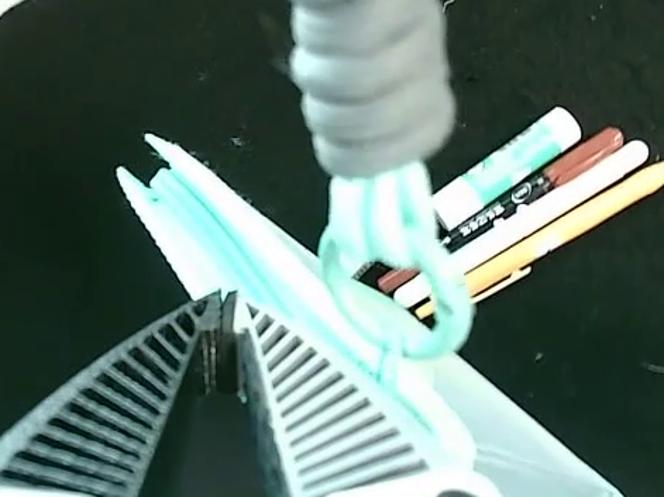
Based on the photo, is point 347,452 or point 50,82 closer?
point 347,452

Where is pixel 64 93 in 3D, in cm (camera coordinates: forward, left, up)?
(39.7, 17.3, 10.0)

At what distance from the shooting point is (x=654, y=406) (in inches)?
12.31

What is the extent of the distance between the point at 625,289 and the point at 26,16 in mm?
406

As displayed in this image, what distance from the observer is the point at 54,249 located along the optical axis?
1.250 feet

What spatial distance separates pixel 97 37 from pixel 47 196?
108 millimetres

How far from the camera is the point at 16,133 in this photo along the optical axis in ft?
1.32

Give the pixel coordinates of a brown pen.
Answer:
(588, 151)

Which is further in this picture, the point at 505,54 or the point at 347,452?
the point at 505,54

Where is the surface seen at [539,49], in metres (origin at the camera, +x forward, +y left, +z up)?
(0.346, -0.110, 0.106)

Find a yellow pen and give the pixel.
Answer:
(623, 193)

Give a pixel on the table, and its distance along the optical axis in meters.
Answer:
(47,161), 0.392 meters

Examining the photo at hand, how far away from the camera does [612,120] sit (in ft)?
1.10

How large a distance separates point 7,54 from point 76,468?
0.41m

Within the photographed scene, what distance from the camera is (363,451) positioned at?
0.09 meters

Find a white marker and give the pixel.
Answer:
(509, 168)

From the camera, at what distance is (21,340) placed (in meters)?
0.38

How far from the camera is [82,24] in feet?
1.32

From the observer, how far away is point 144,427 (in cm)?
9.6

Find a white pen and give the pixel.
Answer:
(581, 187)

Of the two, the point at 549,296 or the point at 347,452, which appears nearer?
the point at 347,452

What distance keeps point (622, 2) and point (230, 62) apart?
0.21m
